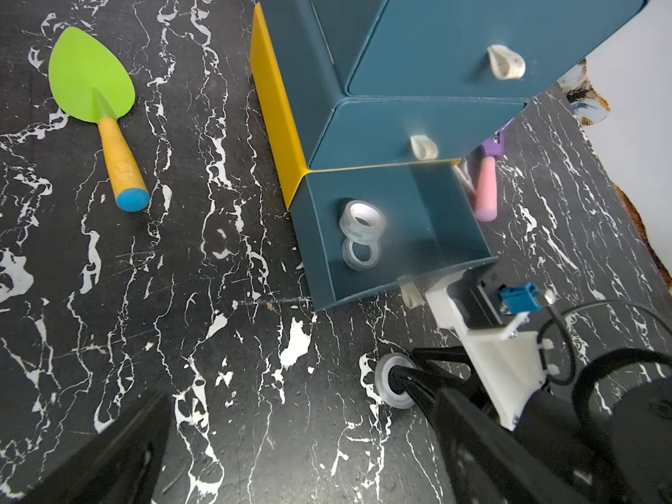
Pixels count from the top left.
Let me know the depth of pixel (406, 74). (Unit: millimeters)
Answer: 174 millimeters.
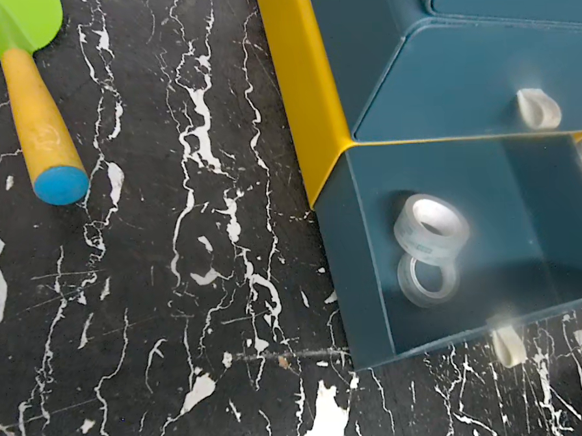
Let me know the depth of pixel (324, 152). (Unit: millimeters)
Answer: 258 millimeters.
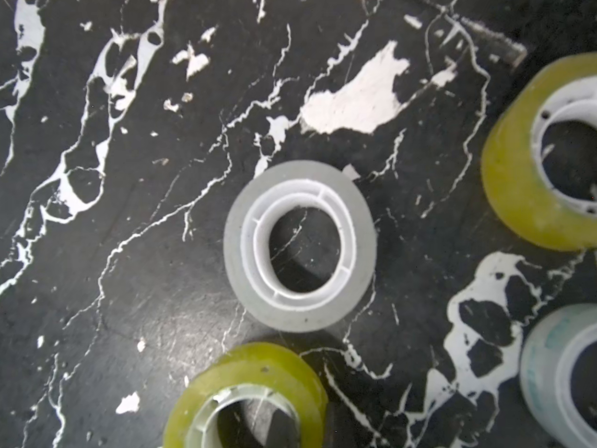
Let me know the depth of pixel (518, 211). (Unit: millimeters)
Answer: 91 millimeters.
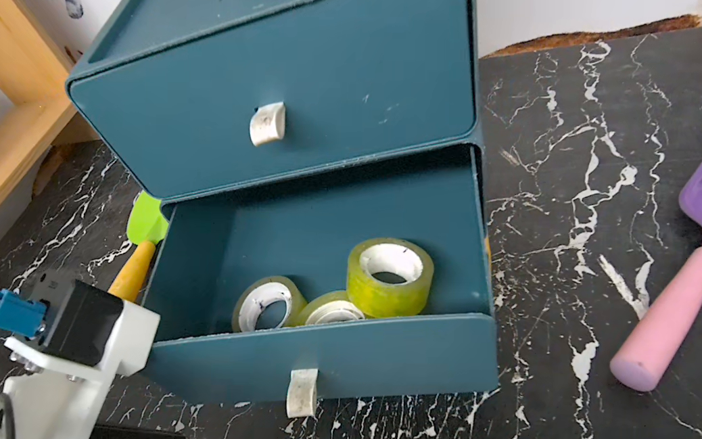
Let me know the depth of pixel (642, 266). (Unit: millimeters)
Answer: 320 millimeters.
